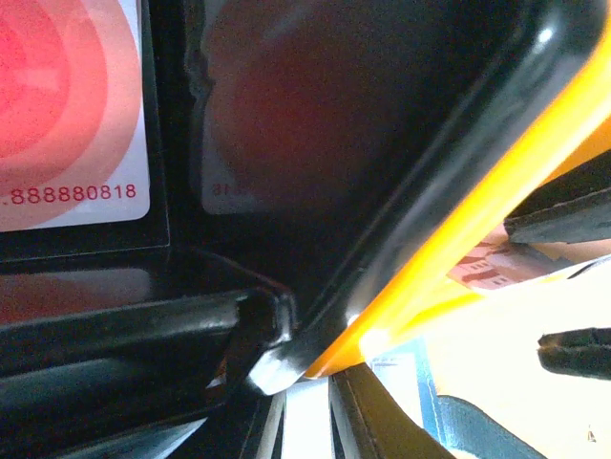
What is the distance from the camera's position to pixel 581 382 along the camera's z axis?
230mm

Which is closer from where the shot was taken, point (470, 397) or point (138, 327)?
point (138, 327)

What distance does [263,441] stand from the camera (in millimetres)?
61

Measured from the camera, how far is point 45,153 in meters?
0.07

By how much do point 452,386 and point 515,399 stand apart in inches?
2.18

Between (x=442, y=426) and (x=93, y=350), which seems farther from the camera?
(x=442, y=426)

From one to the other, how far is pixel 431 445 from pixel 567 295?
22.0 centimetres

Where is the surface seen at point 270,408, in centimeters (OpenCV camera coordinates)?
(-0.6, 3.2, 6.8)

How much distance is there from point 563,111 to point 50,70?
7.7 centimetres

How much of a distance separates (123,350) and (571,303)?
0.26 metres

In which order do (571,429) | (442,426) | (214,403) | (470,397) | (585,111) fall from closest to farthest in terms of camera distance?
(585,111) → (214,403) → (442,426) → (470,397) → (571,429)

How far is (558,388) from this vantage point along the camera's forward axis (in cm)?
21.1

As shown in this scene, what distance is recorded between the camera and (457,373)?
0.15m

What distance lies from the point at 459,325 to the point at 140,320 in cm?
14.2

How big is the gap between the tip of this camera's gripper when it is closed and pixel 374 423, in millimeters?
40

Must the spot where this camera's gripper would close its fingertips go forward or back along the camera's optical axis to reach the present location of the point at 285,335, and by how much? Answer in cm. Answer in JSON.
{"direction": "back", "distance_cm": 4.5}

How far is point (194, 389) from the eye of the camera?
0.05 metres

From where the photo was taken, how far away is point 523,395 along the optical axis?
0.19 m

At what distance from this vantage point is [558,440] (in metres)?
0.21

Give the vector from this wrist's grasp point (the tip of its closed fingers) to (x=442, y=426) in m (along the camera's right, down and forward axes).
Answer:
(0.050, 0.036, 0.040)

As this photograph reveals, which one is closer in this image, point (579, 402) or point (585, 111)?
point (585, 111)

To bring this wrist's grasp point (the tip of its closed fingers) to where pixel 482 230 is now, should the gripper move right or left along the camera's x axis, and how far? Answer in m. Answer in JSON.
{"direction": "right", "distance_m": 0.021}

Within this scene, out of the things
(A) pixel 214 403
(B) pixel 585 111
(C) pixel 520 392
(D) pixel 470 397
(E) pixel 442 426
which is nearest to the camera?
(B) pixel 585 111

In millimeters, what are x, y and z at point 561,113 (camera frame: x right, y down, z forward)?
(24, -11, 34)

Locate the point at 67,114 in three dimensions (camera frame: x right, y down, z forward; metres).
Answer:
(-0.043, -0.022, 0.067)

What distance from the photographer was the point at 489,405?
6.52 inches

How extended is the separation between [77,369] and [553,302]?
237 mm
